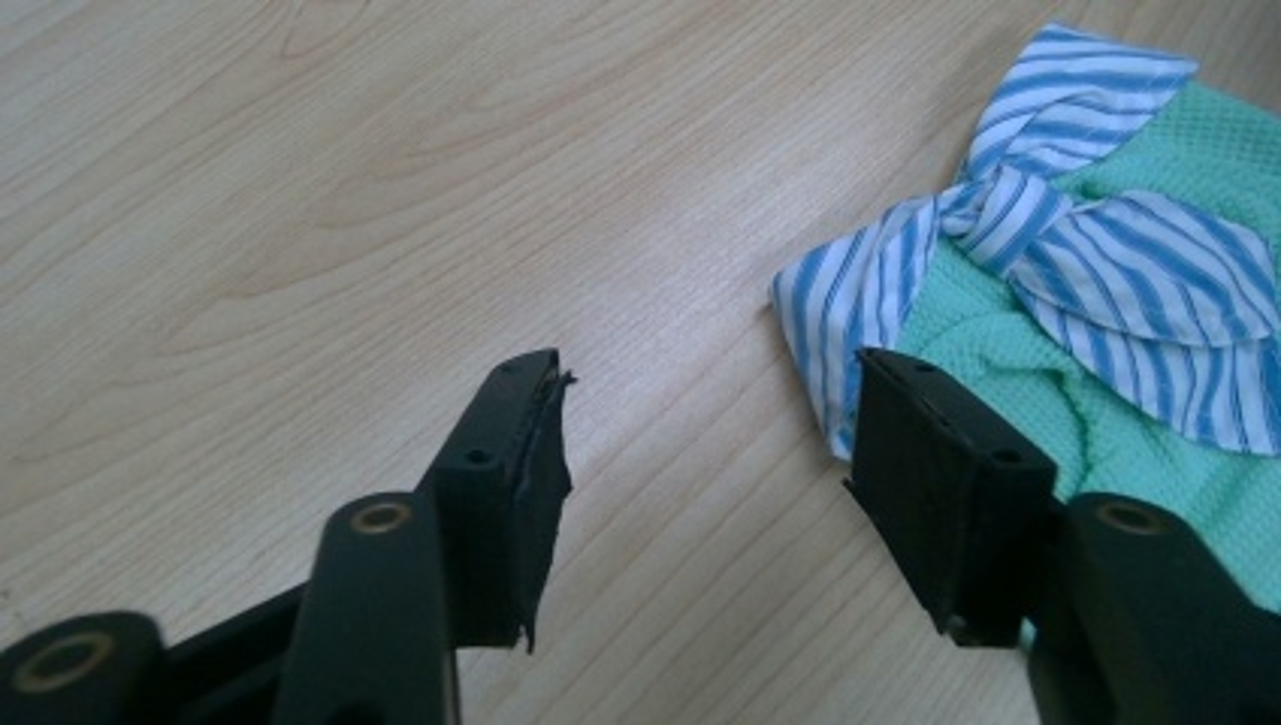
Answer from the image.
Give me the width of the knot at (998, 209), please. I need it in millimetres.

Probably around 24 mm.

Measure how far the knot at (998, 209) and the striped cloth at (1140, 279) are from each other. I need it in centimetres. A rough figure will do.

Somewhere around 4 cm.

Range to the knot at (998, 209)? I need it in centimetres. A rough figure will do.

It's roughly 17 cm from the lens.

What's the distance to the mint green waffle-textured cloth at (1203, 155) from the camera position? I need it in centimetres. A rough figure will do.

18 cm, roughly.

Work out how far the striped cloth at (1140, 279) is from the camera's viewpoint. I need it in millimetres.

Around 161 mm.

